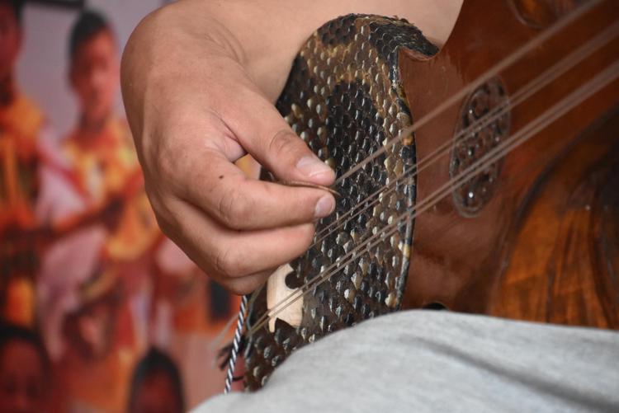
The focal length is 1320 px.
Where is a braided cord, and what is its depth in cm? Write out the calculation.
Pixel: (235, 344)
Endpoints: (226, 393), (245, 295)
Apparent size = √((245 - 226)² + (393 - 295)²) = 100 px
Physical size ≈ 4.9 cm
Distance = focal length · physical size / apparent size = 1320 · 4.9 / 100 = 64.7 cm
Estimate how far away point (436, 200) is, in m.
0.53
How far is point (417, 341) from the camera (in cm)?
43.8
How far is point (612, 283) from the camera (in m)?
0.47
